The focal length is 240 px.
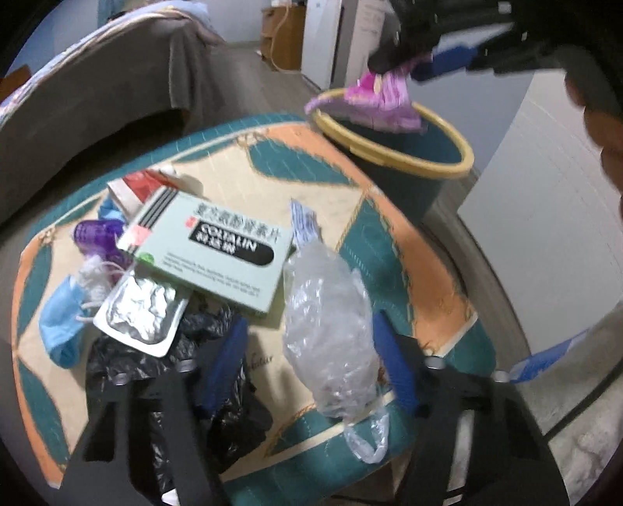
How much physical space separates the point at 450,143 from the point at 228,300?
1.383 feet

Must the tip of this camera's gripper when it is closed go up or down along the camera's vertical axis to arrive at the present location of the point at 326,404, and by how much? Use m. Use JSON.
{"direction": "down", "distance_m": 0.043}

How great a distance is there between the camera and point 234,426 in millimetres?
96

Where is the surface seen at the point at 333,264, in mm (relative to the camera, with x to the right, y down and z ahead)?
(13, 4, 141)

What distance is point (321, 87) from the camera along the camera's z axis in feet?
3.008

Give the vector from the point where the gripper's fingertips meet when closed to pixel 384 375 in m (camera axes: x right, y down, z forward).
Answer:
(0.048, 0.044, 0.010)

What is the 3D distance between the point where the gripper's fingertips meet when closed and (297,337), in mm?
17

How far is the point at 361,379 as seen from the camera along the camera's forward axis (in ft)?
0.357

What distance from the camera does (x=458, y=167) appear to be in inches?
10.06

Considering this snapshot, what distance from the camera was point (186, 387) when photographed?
6.1 centimetres

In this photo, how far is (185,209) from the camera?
0.553 feet

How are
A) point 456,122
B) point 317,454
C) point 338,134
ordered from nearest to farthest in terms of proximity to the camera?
point 317,454, point 338,134, point 456,122

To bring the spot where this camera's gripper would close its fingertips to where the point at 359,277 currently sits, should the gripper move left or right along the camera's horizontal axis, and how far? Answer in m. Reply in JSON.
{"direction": "right", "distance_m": 0.029}

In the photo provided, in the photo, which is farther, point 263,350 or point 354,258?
point 354,258

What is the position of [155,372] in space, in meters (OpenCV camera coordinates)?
(-0.096, 0.071, 0.112)

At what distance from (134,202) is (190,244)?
83 millimetres

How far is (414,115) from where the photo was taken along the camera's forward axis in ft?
0.301

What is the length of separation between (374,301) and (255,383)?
4.06 inches

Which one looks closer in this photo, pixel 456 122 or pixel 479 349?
pixel 479 349

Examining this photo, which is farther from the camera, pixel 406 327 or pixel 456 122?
pixel 456 122

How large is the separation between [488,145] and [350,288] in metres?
0.774

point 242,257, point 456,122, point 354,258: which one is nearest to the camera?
point 242,257

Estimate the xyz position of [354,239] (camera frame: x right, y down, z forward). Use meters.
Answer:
(0.036, -0.015, 0.204)

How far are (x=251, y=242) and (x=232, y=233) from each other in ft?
0.054

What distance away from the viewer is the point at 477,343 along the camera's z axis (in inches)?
6.24

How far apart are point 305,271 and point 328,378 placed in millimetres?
61

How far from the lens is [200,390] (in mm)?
63
